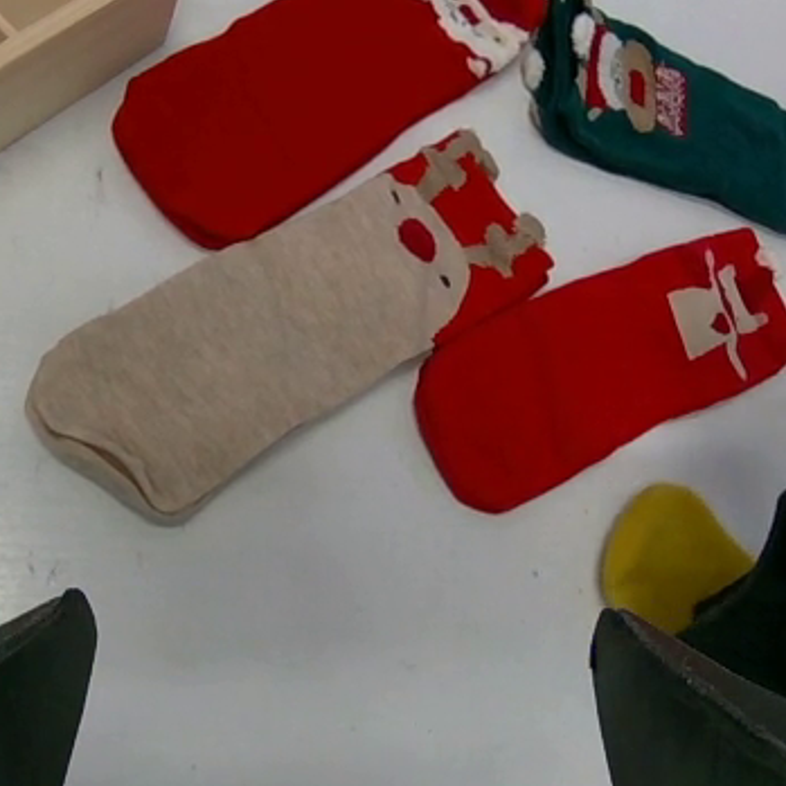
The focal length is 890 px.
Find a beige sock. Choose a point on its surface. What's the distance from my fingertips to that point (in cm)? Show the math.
Where the fingertips would meet: at (342, 624), depth ≈ 14.9 cm
Beige sock: at (167, 390), depth ≈ 33.5 cm
Forward = object depth - fingertip depth = 33.5 - 14.9 = 18.6 cm
Right of the fingertips ≈ -7.4 cm
Down from the fingertips ≈ -6.6 cm
Total distance = √(forward² + right² + down²) = √(18.6² + (-7.4)² + (-6.6)²) = 21.1 cm
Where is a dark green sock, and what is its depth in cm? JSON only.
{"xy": [638, 109], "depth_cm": 46.7}
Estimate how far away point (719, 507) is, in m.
0.46
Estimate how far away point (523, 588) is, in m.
0.40
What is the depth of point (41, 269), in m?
0.34
